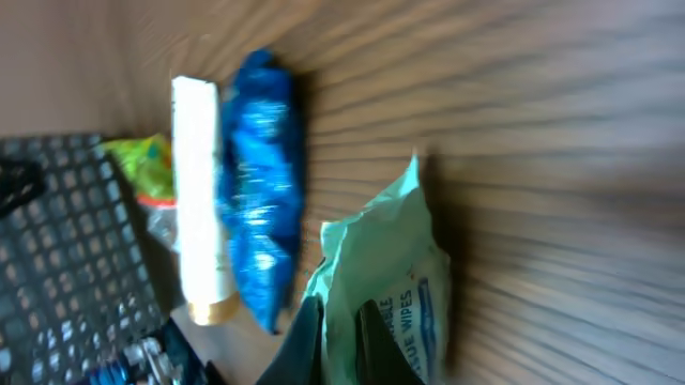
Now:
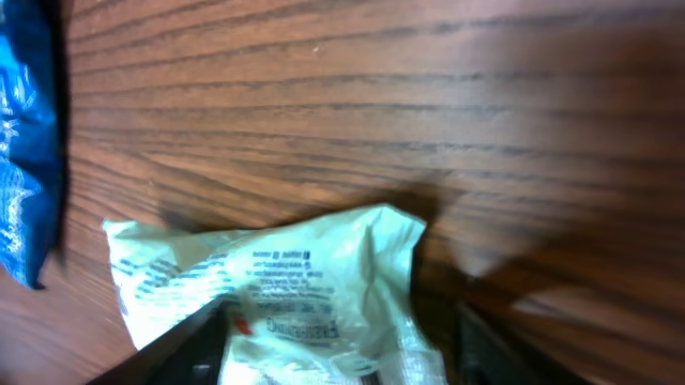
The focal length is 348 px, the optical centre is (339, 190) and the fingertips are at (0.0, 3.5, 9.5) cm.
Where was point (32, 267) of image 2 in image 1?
[272, 317]
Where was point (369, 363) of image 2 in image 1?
out of view
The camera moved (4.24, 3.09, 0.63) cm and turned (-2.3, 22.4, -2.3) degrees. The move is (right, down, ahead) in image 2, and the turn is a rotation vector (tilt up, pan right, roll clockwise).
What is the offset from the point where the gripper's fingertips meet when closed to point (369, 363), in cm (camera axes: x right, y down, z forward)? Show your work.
Same point in image 1: out of view, so can't triangulate
Depth by eye ≈ 9.5 cm
Right of the camera = (x - centre x) · depth / focal length = (369 - 339) · 9.5 / 348 = 0.8 cm
Down from the camera = (y - centre y) · depth / focal length = (363 - 190) · 9.5 / 348 = 4.7 cm
From the fingertips = (right, down, depth) - fingertips = (0.8, 4.7, 9.5) - (0.0, 3.5, 9.5) = (0.8, 1.2, 0.0) cm
Between the fingers? maybe
